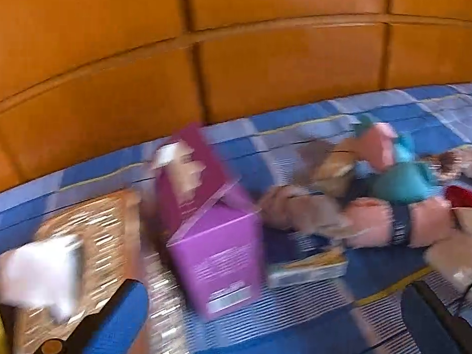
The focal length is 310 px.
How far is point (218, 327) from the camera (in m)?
0.259
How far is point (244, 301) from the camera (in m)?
0.269
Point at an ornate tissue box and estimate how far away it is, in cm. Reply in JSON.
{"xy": [96, 258], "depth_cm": 19.2}
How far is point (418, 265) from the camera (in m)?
0.299
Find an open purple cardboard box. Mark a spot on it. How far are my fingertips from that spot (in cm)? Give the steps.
Where the fingertips would meet: pixel (273, 271), depth ≈ 13.1 cm
Open purple cardboard box: pixel (211, 238), depth ≈ 20.2 cm
Forward = object depth − fingertip depth = 20.2 − 13.1 = 7.1 cm
Right of the fingertips ≈ -4.1 cm
Down from the fingertips ≈ -0.3 cm
Distance = √(forward² + right² + down²) = √(7.1² + (-4.1)² + (-0.3)²) = 8.2 cm
